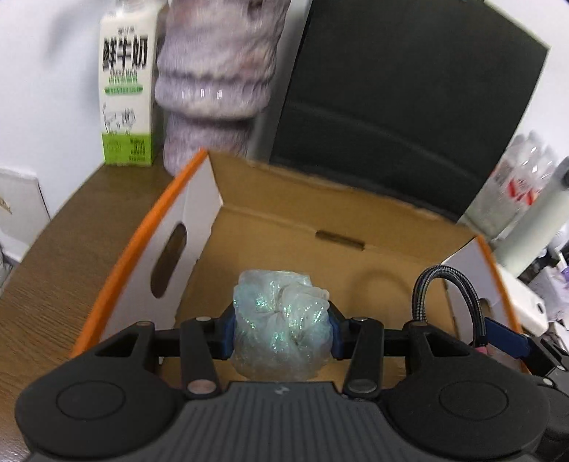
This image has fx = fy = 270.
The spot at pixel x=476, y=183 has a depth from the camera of 270 mm.
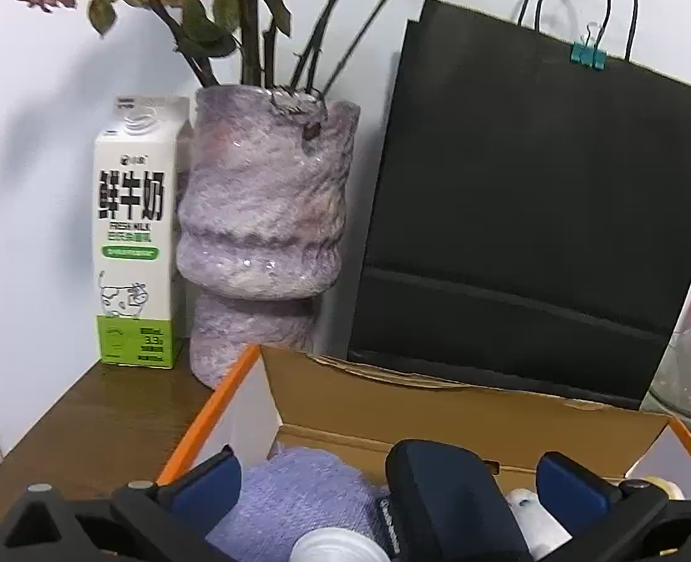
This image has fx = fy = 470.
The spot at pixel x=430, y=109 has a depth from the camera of 297 mm.
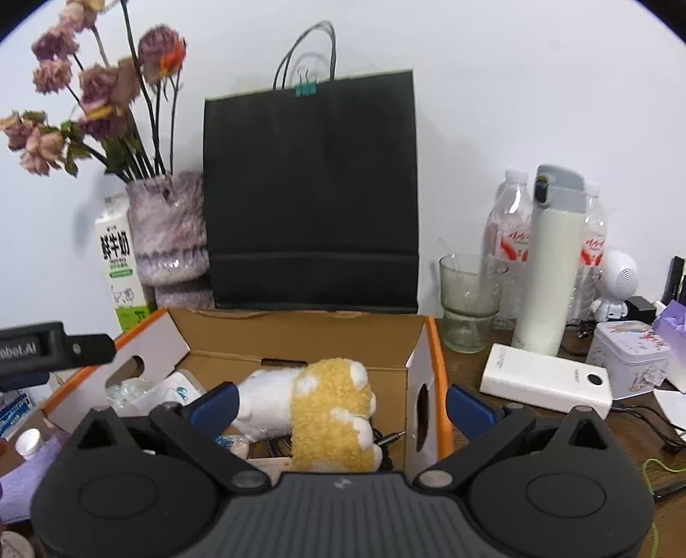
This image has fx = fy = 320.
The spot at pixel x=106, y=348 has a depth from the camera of 156 mm.
